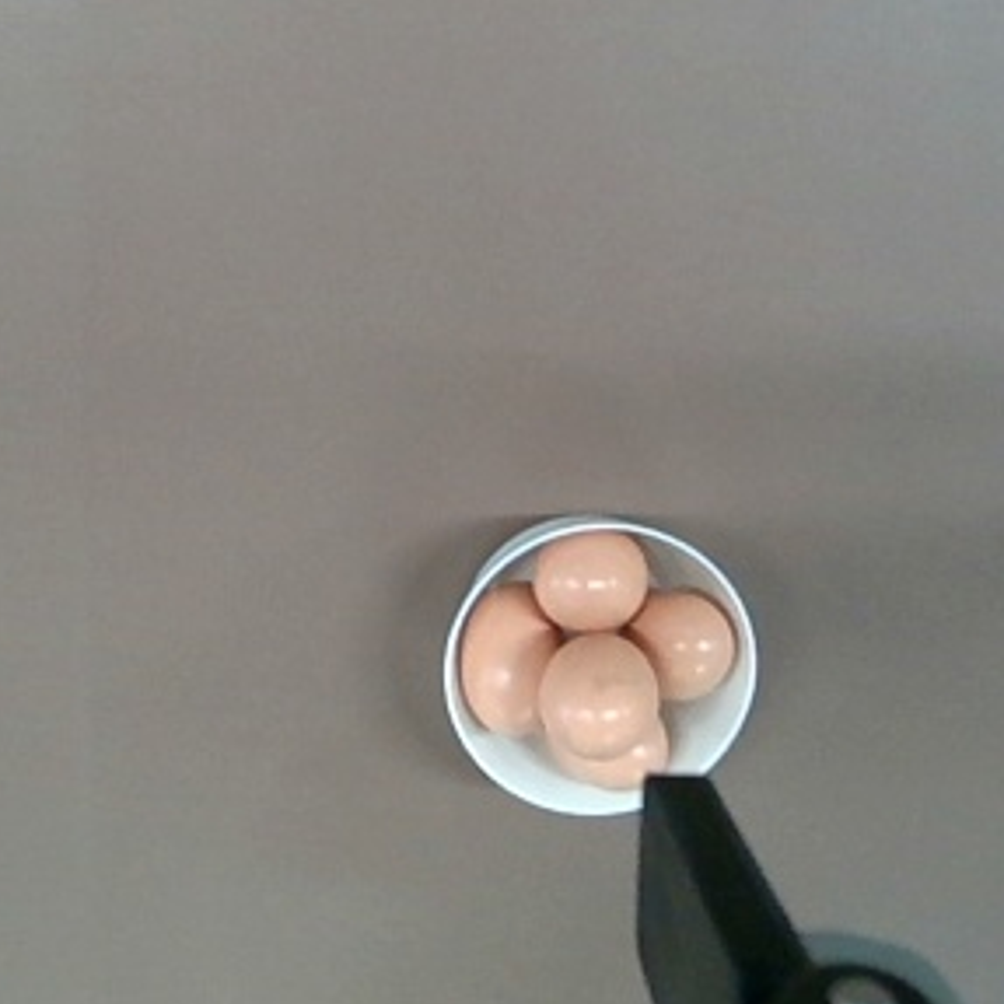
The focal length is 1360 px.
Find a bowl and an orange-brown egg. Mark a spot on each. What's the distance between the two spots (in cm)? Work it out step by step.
Bowl: pixel (704, 725), depth ≈ 51.7 cm
Orange-brown egg: pixel (680, 627), depth ≈ 50.7 cm
Offset across the image ≈ 4.2 cm
Depth offset = 51.7 - 50.7 = 1.0 cm
Distance = √(offset across the image² + depth offset²) = √(4.2² + 1.0²) = 4.3 cm
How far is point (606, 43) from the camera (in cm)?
51.4
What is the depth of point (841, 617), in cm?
55.4
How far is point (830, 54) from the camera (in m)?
0.515
